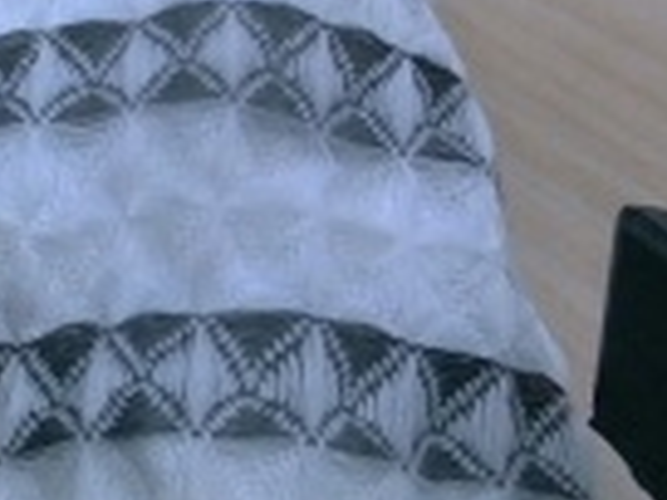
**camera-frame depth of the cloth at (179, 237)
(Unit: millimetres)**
105 mm

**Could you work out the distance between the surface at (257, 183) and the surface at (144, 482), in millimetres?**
32 mm

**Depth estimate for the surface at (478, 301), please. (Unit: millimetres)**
112 mm

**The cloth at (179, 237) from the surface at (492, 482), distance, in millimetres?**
38 mm

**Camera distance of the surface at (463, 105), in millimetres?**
126 mm

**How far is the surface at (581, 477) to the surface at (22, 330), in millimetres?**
58 mm

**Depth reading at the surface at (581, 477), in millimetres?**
112 mm

